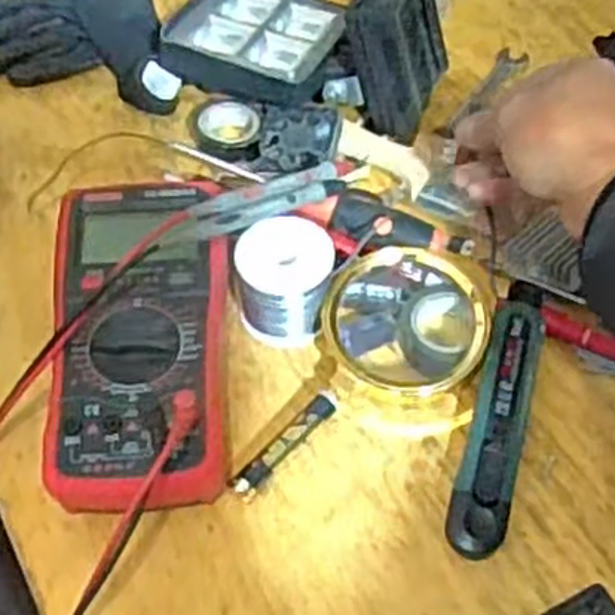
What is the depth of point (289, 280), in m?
0.526
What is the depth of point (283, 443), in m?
0.491
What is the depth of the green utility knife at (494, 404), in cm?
51.9
